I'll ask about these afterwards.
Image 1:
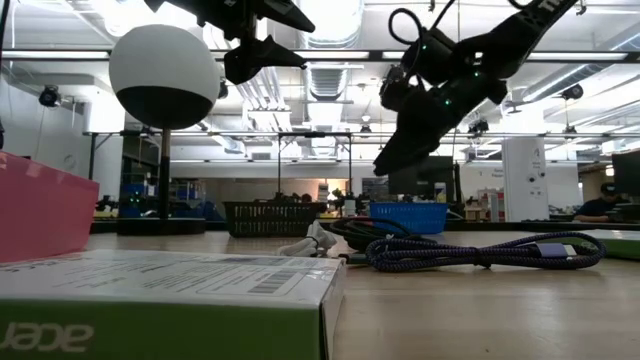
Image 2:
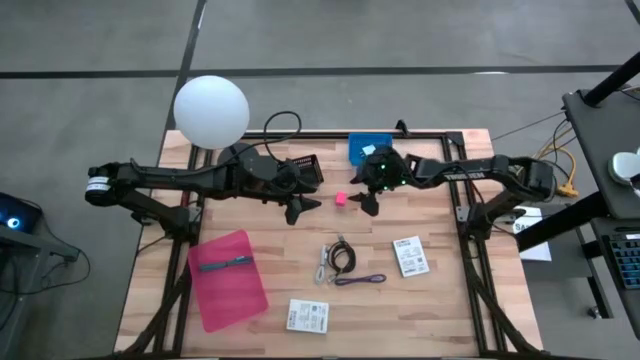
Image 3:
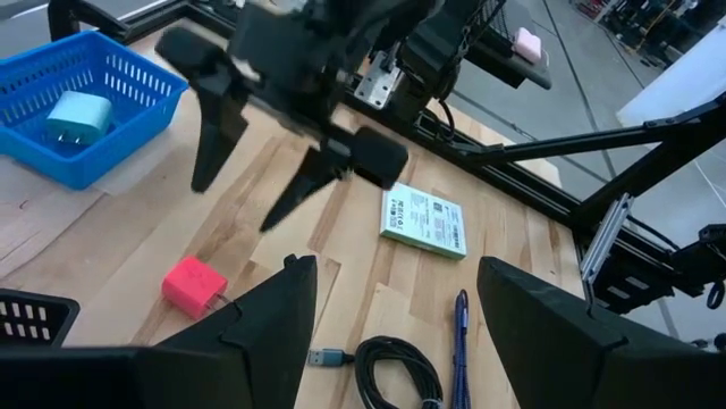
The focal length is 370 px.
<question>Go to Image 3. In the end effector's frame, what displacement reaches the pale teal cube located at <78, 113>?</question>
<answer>0.28 m to the left, then 0.02 m up, then 0.25 m forward.</answer>
